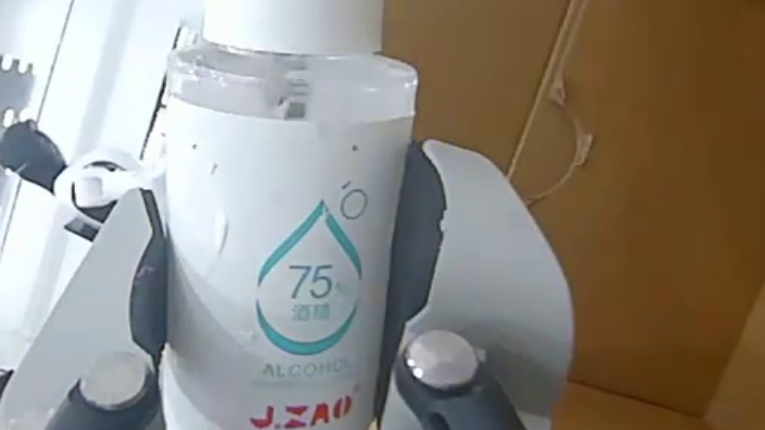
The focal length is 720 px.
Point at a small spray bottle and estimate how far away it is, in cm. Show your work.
Position in the image: (290, 121)
Opposite edges: (168, 140), (407, 145)
Size in pixels = sqrt((407 - 168)^2 + (145 - 140)^2) = 239 px
Physical size ≈ 3.7 cm
Distance from the camera = focal length * physical size / size in pixels = 720 * 3.7 / 239 = 11.1 cm
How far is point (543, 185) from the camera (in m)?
0.35
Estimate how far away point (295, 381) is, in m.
0.12
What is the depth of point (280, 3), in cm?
10.5
